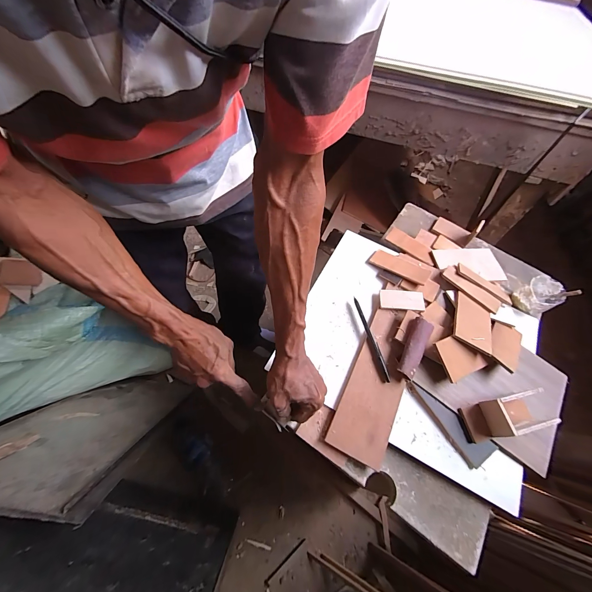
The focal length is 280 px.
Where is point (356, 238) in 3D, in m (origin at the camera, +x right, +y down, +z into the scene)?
(0.128, -0.122, 0.595)

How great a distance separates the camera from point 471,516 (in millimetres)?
399

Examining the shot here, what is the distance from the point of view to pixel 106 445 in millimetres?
558

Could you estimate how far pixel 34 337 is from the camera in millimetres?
526

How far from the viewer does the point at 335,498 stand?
0.864m

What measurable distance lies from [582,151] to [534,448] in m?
0.774

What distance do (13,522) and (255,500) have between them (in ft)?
1.877

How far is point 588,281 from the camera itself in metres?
1.315

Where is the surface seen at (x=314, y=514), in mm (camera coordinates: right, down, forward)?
(53, 630, 841)

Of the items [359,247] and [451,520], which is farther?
[359,247]

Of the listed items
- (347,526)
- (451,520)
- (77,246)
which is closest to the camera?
(77,246)

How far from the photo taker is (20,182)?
0.791 ft

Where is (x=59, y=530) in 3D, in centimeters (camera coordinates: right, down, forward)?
(-35.6, 35.3, 43.7)

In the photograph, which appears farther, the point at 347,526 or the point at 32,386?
the point at 347,526

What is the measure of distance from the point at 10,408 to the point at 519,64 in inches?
72.69

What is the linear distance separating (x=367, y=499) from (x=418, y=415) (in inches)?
23.28

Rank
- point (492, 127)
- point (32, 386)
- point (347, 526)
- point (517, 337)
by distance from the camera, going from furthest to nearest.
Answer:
point (347, 526) → point (492, 127) → point (32, 386) → point (517, 337)

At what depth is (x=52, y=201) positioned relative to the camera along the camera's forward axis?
0.262 m

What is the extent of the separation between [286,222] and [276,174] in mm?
50

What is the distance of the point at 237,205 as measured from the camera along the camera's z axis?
20.59 inches

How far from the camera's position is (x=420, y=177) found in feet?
5.234

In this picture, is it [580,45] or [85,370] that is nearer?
[85,370]

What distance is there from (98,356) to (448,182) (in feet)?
6.103
